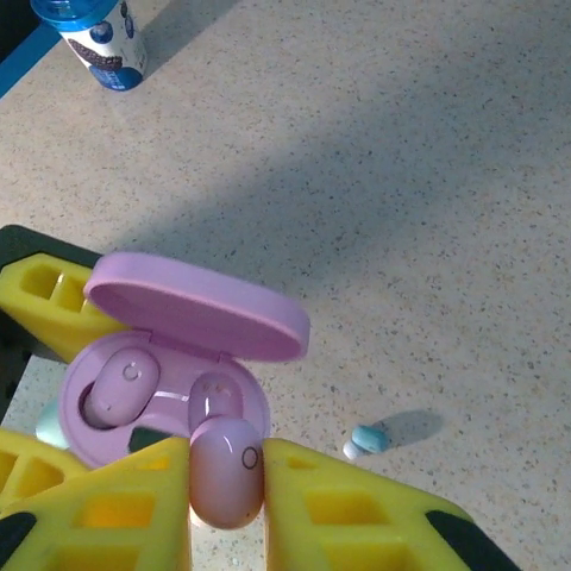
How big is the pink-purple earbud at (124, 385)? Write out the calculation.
True size ≈ 2.4 cm
Endpoints: (96, 428), (147, 351)
Apparent size = √((147 - 96)² + (428 - 351)²) = 92 px
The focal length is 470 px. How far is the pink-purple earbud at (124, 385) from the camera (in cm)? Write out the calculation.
Depth = focal length × true size / apparent size = 470 × 2.4 / 92 = 12.3 cm
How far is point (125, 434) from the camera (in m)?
0.122
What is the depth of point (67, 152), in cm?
49.5
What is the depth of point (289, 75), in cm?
45.1
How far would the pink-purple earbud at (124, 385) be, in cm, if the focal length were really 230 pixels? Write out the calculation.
Depth = focal length × true size / apparent size = 230 × 2.4 / 92 = 6.0 cm
